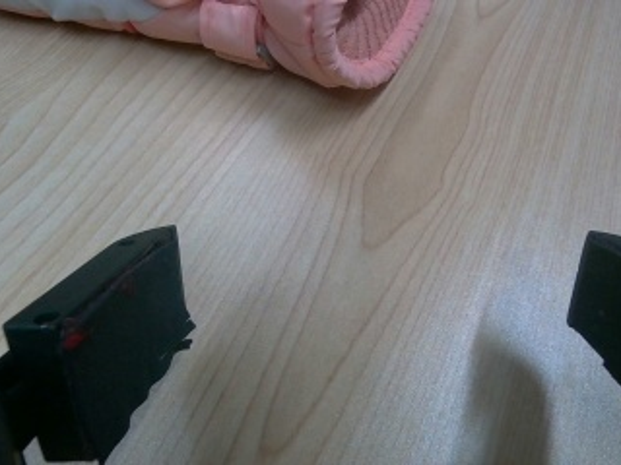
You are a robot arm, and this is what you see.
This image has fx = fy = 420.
(1) Estimate the camera's range to the pink glove cuff at (354, 33).
1: 158 mm
2: 314 mm
3: 624 mm
Solution: 1
(2) Estimate the camera's range to point (255, 136).
1: 278 mm
2: 76 mm
3: 145 mm
4: 530 mm
Solution: 3
(3) Estimate the camera's range to point (311, 163).
1: 75 mm
2: 22 mm
3: 138 mm
4: 41 mm
Solution: 3
(4) Estimate the camera's range to point (130, 349).
1: 75 mm
2: 144 mm
Solution: 1
(5) Estimate the camera's range to point (303, 177).
1: 83 mm
2: 135 mm
Solution: 2
(6) Estimate the camera's range to point (590, 272).
1: 81 mm
2: 20 mm
3: 10 mm
4: 41 mm
Solution: 1
(7) How far does the camera sit from point (270, 119)?
1: 270 mm
2: 150 mm
Solution: 2
(8) Point (418, 130) is how far from the camera?
1: 895 mm
2: 488 mm
3: 145 mm
4: 266 mm
Solution: 3
